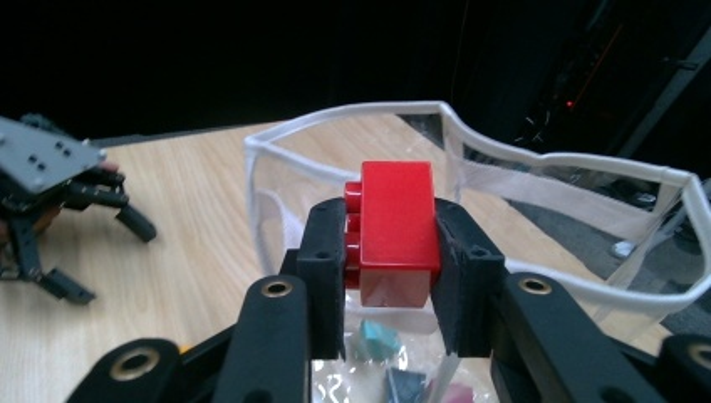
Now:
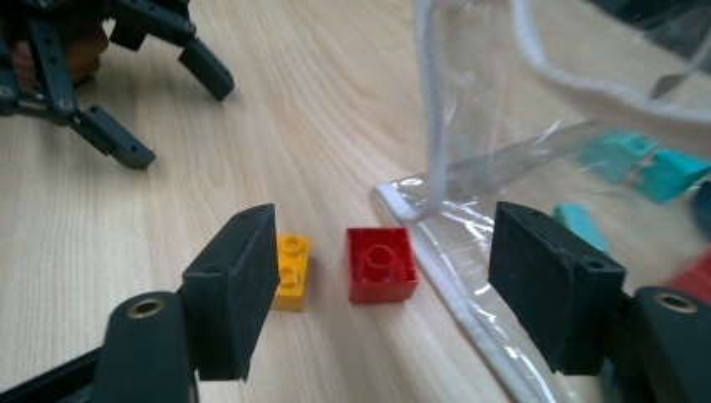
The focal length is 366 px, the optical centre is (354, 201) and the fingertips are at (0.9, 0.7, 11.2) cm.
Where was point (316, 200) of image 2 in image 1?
[212, 316]
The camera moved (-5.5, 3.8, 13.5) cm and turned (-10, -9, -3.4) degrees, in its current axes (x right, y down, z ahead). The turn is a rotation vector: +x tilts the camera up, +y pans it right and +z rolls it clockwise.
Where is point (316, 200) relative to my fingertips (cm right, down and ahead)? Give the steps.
In image 1: (212, 316)
Lens distortion: small
With the camera's turn undone = (212, 316) rotated by (10, 9, 3.4) degrees = (275, 239)
Disparity in x = 275 − 316 = -41 px
Pixels from centre = 275 − 354 = -79 px
Depth = (focal length × move right − pixels from centre × move ahead) / disparity = (366 × (-5.5) − (-79) × 13.5) / (-41) = (-2013 − (-1066.5)) / (-41) = -946.5 / (-41) = 23.1 cm
Right of the camera = (x − centre x) × depth / focal length = (316 − 354) × 23.1 / 366 = -2.4 cm
Down from the camera = (y − centre y) × depth / focal length = (200 − 201) × 23.1 / 366 = -0.1 cm
Offset = (right, down, depth) − fingertips = (-2.4, -0.1, 23.1) − (0.9, 0.7, 11.2) = (-3.3, -0.8, 11.9) cm
If I closed now, would that point be between the fingertips? no
